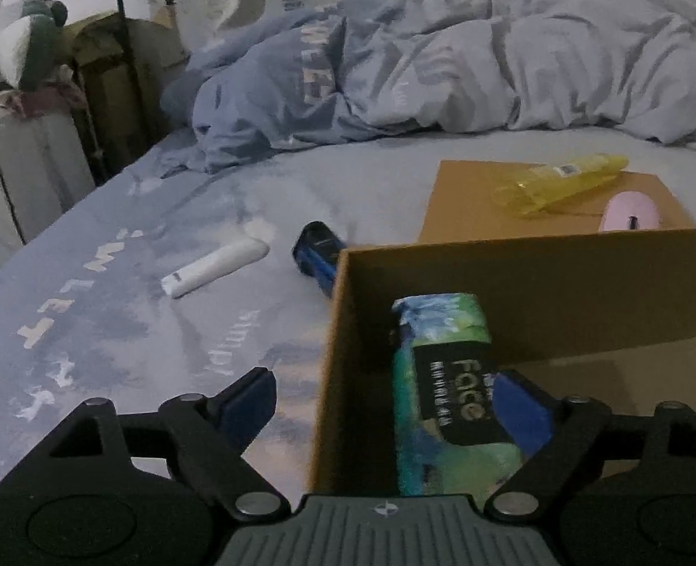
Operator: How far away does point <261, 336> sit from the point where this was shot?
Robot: 374 mm
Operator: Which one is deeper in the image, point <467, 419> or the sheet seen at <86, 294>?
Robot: the sheet seen at <86, 294>
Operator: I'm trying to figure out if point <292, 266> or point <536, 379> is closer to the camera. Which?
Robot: point <536, 379>
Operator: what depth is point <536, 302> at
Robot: 258 mm
